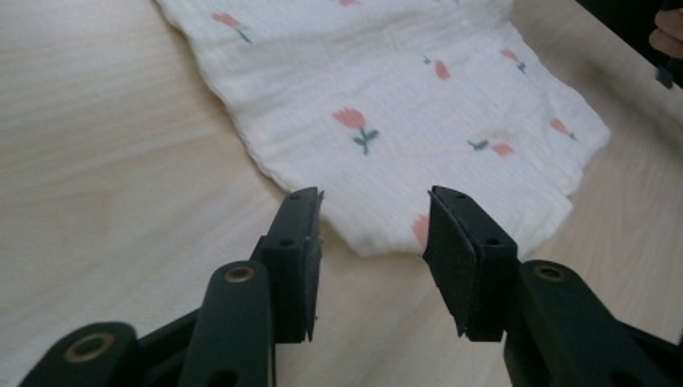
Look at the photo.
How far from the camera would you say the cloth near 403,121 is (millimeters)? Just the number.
200

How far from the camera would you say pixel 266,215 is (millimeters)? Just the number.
143

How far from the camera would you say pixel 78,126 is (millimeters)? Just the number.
133

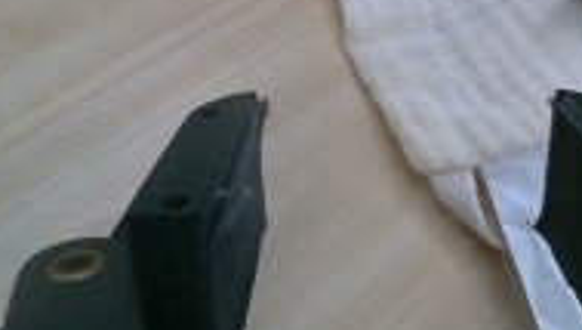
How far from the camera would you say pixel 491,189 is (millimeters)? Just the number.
168

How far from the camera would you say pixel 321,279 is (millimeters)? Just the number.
154

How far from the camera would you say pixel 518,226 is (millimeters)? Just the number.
164

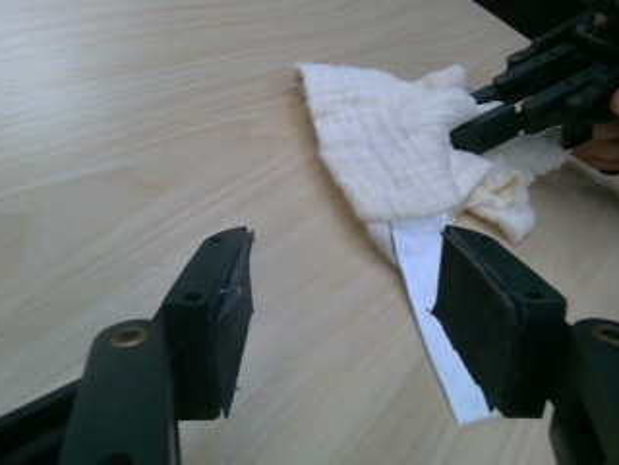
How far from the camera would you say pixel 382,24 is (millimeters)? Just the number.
387

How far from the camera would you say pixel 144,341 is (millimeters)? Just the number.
67

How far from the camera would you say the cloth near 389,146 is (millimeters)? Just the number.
239

